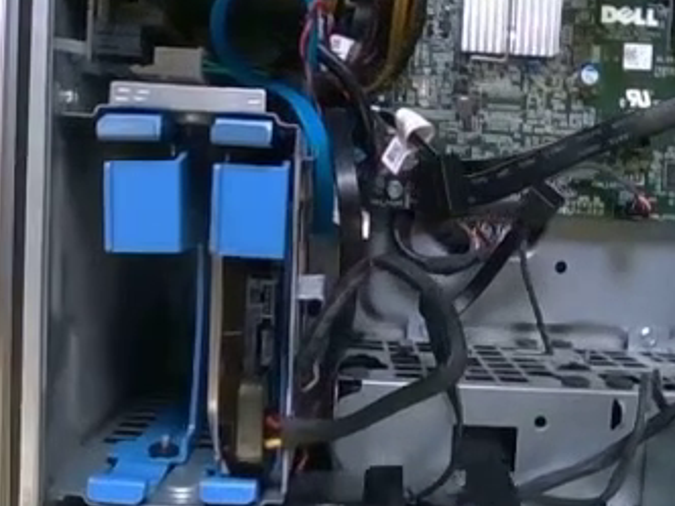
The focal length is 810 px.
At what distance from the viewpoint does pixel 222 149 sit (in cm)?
23.5

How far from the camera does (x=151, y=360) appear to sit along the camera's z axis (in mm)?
354

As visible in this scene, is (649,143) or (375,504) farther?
(649,143)

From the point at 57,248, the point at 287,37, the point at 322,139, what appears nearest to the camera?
the point at 57,248

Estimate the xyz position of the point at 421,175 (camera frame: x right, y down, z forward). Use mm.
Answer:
(38, -34, 355)

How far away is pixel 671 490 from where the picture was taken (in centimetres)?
26.3

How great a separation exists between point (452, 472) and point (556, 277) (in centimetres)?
13.7

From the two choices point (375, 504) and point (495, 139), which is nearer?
point (375, 504)

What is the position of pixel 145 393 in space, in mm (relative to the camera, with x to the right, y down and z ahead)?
(-82, 60, 346)

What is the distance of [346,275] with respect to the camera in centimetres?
26.1

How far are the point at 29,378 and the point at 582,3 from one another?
10.90 inches

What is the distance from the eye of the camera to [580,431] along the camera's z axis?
29.0 cm

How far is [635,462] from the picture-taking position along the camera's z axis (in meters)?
0.28

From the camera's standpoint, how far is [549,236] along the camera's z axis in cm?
37.6

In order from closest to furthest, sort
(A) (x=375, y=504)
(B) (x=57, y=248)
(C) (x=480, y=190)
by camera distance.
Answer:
(A) (x=375, y=504)
(B) (x=57, y=248)
(C) (x=480, y=190)

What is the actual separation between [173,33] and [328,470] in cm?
16.4

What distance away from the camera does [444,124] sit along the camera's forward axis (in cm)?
36.0

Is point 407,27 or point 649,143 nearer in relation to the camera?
point 407,27

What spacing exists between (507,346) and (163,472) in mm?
180

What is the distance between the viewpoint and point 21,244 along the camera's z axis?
8.57 inches

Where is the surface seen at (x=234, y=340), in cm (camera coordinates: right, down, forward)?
(-3.0, 2.6, 23.7)

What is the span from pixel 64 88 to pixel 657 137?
25.8cm

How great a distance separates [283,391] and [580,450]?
0.12 metres
